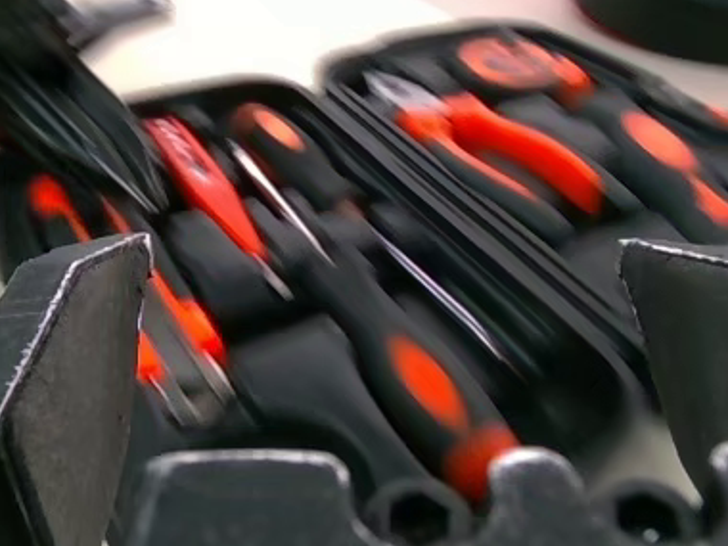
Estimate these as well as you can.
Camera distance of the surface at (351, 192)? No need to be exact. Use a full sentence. Seen from the camera, the surface at (351, 192) lies at a depth of 285 millimeters.
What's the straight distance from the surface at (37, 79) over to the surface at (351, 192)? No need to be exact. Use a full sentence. As the crow flies, the surface at (37, 79) to the surface at (351, 192) is 119 millimeters.
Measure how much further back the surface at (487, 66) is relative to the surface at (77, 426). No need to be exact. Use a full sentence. The difference in camera distance, the surface at (487, 66) minus the surface at (77, 426), is 290 millimeters.
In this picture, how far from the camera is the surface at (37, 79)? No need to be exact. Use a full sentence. From the viewpoint of this photo, the surface at (37, 79) is 259 millimeters away.
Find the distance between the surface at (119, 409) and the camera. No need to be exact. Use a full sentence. The surface at (119, 409) has a depth from the camera of 90 millimeters.
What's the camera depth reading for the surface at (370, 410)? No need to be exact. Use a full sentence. In camera coordinates, the surface at (370, 410) has a depth of 203 millimeters.
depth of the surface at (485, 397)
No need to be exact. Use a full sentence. The depth at the surface at (485, 397) is 204 millimeters.
